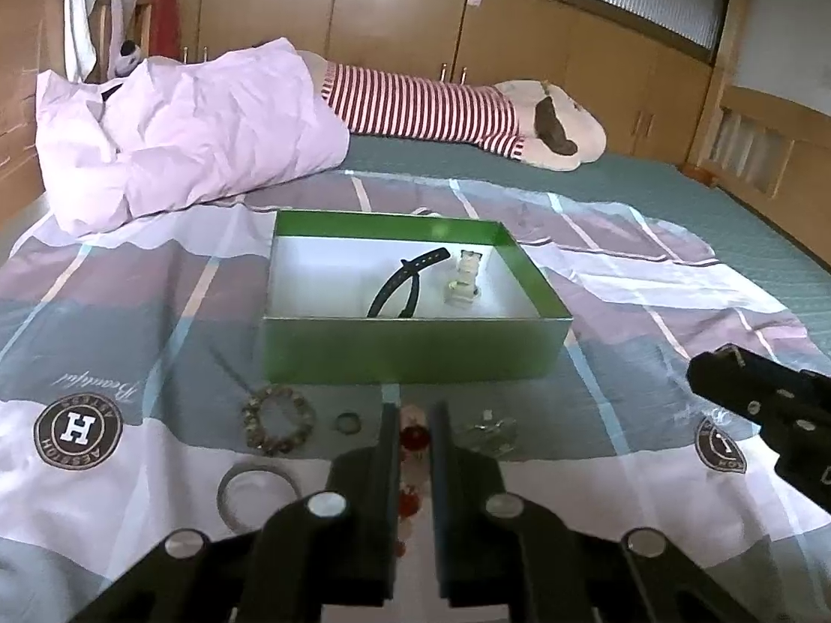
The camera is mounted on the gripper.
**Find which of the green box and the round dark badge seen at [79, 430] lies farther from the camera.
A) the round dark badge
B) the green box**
B)

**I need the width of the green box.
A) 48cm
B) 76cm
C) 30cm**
C)

